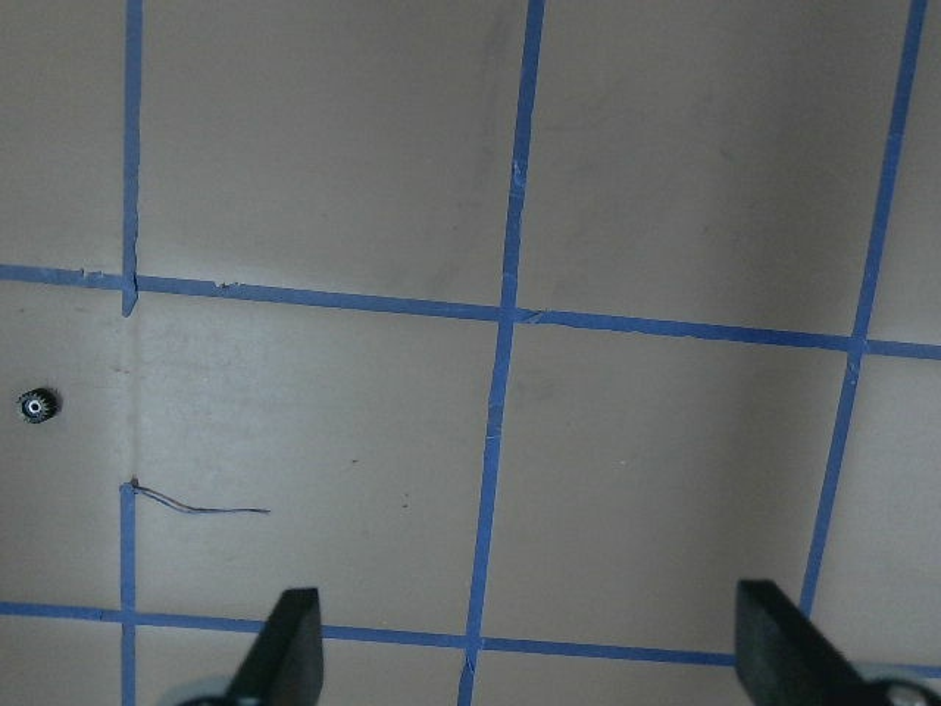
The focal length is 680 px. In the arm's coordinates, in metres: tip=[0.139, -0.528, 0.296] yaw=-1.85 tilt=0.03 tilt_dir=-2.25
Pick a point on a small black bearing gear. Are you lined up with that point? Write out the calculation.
Small black bearing gear: at (37, 403)
Going straight down, the gripper lands at: (483, 390)
Offset right in the picture ≈ -0.293 m
Offset up in the picture ≈ 0.001 m
Picture right, in the arm's axes = (cos(yaw), sin(yaw)) = (cos(-1.85), sin(-1.85)) = (-0.276, -0.961)
Picture up, in the arm's axes = (-sin(yaw), cos(yaw)) = (0.961, -0.276)
Move = offset right * picture right + offset up * picture up = -0.293 * (-0.276, -0.961) + 0.001 * (0.961, -0.276) = (0.082, 0.281) m
Goal = tip + move = (0.139, -0.528) + (0.082, 0.281) = (0.221, -0.247) m
Distance to move = sqrt(0.082^2 + 0.281^2) = 0.293 m
Lined up (within 0.02 m)? 0.293 >= 0.02, so no
